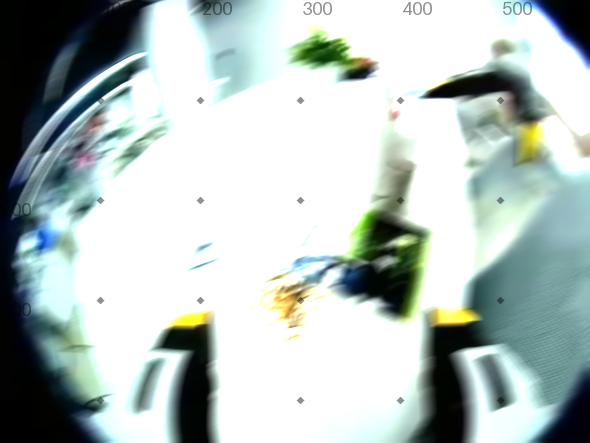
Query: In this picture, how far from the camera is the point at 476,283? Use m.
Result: approximately 0.173 meters
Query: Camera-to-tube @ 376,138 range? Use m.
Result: approximately 0.160 meters
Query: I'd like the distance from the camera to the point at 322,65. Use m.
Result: approximately 0.690 meters
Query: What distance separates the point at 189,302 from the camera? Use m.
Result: approximately 0.188 meters
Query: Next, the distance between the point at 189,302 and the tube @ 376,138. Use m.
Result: approximately 0.270 meters
